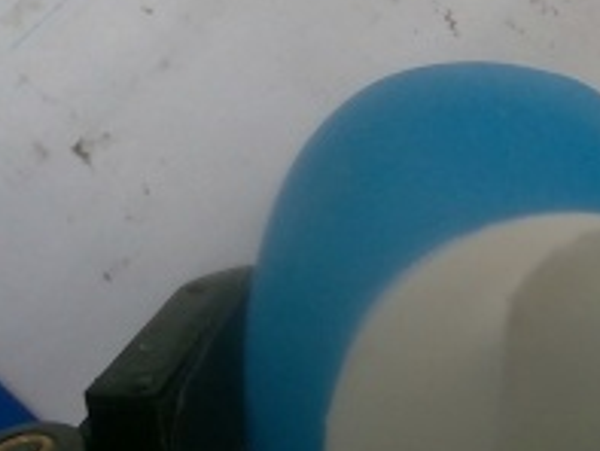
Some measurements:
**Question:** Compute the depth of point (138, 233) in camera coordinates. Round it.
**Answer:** 9 inches

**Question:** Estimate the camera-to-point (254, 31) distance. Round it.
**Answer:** 9 inches

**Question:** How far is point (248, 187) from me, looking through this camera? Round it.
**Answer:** 9 inches

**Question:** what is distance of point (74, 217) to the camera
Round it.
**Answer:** 9 inches

